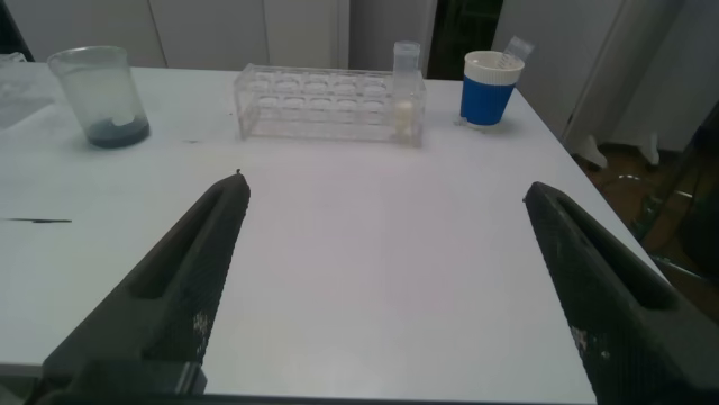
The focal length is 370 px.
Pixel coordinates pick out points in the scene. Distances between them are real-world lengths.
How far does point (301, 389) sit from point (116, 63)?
16.23 inches

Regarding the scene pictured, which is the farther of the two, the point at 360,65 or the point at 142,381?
the point at 360,65

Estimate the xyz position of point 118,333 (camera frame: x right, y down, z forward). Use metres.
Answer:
(-0.044, 0.023, 0.066)

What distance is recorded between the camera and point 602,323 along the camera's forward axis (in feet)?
0.267

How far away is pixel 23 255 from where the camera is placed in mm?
317

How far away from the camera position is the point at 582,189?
1.372ft

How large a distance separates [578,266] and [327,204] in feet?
0.997

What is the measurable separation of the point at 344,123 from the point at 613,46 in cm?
141.6

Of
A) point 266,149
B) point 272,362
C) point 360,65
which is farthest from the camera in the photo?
point 360,65

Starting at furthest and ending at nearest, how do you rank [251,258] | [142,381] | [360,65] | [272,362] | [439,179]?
[360,65]
[439,179]
[251,258]
[272,362]
[142,381]

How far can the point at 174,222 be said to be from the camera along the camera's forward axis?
1.166 ft

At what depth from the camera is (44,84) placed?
587mm

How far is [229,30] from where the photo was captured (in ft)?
4.261

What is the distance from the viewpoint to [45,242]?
1.086ft

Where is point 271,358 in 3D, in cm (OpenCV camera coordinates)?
(-6.0, 10.6, 25.5)

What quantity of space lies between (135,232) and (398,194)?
0.866 ft

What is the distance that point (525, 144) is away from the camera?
49.1 cm

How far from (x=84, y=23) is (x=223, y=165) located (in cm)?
123.9

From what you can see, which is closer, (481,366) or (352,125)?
(481,366)

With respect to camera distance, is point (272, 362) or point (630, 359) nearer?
point (630, 359)

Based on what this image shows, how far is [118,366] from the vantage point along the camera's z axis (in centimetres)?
6.2

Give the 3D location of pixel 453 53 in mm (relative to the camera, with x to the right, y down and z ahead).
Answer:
(652, -1039, 2466)

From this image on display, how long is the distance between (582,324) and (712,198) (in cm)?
164.3
